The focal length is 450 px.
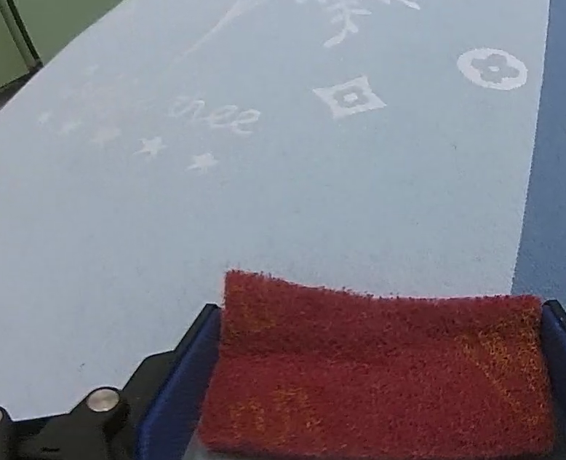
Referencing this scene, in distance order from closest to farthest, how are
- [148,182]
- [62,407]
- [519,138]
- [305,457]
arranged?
[305,457] < [62,407] < [519,138] < [148,182]

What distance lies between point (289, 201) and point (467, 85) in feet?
0.31

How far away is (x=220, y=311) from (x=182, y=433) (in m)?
0.04

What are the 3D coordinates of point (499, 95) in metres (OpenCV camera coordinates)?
(0.090, -0.056, 0.165)

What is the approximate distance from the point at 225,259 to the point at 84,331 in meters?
0.06

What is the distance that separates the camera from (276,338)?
11.0cm

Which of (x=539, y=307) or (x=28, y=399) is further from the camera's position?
(x=28, y=399)

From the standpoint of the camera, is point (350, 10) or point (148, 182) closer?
point (148, 182)

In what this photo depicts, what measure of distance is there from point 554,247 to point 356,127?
8.7 cm

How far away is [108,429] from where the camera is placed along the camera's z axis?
7.5 cm

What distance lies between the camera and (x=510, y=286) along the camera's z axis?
0.392 ft

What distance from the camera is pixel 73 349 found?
0.14m

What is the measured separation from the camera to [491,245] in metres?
0.13

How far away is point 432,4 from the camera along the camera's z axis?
214 millimetres

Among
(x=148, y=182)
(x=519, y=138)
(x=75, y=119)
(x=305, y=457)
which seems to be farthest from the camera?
(x=75, y=119)

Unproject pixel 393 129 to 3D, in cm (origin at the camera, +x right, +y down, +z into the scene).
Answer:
(4.2, -3.9, 16.4)

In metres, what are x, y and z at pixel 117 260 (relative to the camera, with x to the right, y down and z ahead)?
(-0.060, 0.012, 0.153)

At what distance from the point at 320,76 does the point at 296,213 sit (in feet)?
0.25

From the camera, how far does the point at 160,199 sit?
0.17 meters

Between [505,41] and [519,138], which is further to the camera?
[505,41]

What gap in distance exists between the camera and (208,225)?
153mm

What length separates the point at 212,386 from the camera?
0.11 metres

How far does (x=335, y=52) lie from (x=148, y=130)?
0.10m
